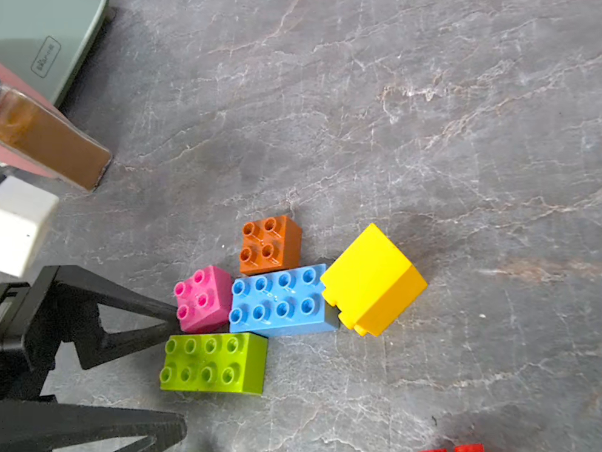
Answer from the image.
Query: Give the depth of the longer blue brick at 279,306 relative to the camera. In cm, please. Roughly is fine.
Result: 23 cm.
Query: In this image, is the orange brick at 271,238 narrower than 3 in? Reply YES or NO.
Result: YES.
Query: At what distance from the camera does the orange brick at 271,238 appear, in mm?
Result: 248 mm.
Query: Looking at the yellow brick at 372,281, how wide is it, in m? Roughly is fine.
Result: 0.04 m.
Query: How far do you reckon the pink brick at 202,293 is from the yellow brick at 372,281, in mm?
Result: 118 mm.
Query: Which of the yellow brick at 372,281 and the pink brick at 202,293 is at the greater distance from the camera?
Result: The pink brick.
